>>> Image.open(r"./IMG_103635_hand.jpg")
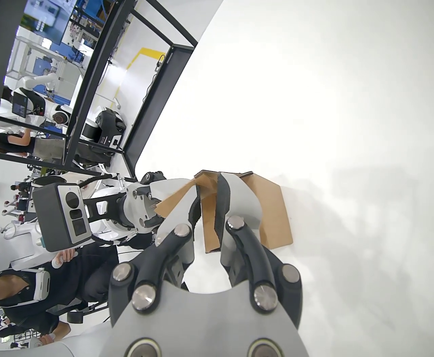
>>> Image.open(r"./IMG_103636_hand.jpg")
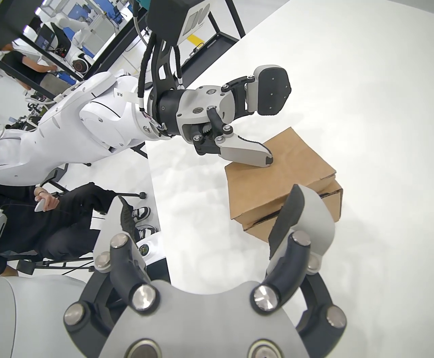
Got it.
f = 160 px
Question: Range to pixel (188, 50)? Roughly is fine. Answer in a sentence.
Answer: The camera is 182 centimetres from pixel (188, 50).

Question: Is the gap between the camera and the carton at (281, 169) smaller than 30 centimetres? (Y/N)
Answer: Y

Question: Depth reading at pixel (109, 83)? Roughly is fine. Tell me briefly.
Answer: 23 centimetres from the camera.

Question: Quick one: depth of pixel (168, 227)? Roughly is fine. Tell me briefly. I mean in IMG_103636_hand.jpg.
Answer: Roughly 31 centimetres.

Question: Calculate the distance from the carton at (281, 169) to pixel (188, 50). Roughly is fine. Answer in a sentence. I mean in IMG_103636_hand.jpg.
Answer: That's roughly 225 centimetres.

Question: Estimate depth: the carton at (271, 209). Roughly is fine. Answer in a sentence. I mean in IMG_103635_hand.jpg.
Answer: It's roughly 18 centimetres from the lens.

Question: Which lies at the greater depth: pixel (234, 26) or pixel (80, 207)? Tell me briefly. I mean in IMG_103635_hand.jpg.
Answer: Farther: pixel (234, 26)

